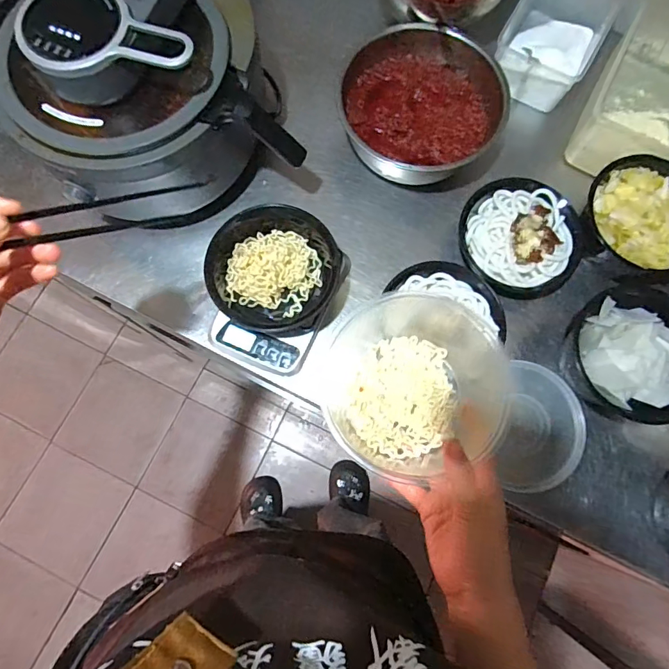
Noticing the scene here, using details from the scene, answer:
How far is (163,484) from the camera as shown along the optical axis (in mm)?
1392

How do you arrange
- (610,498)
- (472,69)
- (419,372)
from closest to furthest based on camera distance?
(419,372) → (610,498) → (472,69)

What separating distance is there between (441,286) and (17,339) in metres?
1.347

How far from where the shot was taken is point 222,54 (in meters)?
0.536

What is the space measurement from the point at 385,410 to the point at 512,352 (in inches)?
11.21

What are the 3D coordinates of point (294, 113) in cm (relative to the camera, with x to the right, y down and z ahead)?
(-6.4, -35.6, 71.4)

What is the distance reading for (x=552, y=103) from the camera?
27.90 inches

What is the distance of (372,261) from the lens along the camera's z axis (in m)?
0.667

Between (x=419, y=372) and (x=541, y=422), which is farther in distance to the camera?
(x=541, y=422)

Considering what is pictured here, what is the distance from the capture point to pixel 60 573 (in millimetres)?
1297

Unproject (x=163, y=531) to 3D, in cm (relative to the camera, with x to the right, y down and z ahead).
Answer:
(-52.1, 60.1, 135.6)

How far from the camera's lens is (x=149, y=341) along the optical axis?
1453 millimetres

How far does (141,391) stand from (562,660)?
5.024 ft

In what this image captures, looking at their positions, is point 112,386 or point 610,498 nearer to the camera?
point 610,498

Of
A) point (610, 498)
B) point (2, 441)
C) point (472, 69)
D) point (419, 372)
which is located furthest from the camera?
point (2, 441)

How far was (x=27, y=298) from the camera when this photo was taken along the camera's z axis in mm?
1353

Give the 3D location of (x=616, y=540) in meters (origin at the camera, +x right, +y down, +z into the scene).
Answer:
(0.375, 0.274, 0.591)

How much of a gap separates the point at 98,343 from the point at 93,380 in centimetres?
11.9

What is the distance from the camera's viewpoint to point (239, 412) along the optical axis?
142.8 centimetres

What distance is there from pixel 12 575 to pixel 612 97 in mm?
1851

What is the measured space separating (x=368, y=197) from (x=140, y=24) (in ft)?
1.178

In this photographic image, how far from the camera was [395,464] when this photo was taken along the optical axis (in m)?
0.432
